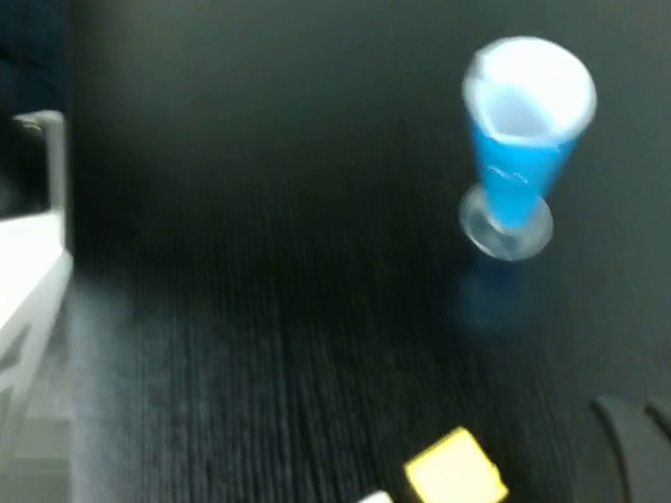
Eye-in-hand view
What's the z-distance of the point at <629, 206> from the camera (centimeters)? -> 43.6 cm.
Of the point at <272, 343> and the point at <269, 1>, which lies nearer to the camera? -> The point at <272, 343>.
distance from the point at <241, 290> to the point at <629, 206> (centimeters)? -> 23.3 cm.
Guess how far the point at <484, 339> is from the lens. (in centimeters) -> 40.8 cm.
Does the camera see the point at <514, 458> at a greater distance than the point at <380, 127>? Yes or no? -> No.
